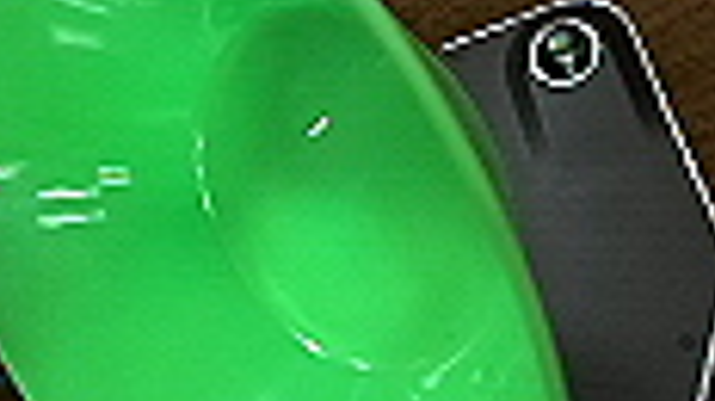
the green bowl at pixel x=212, y=219 z-depth - 20.3 cm
Euclidean the green bowl at pixel x=212, y=219–pixel x=631, y=274 - 30.2 cm
pixel x=354, y=305 → pixel x=434, y=181 length - 5.1 cm
distance between pixel x=379, y=354 and pixel x=187, y=385 - 6.5 cm
pixel x=187, y=385 camera distance - 19.0 cm
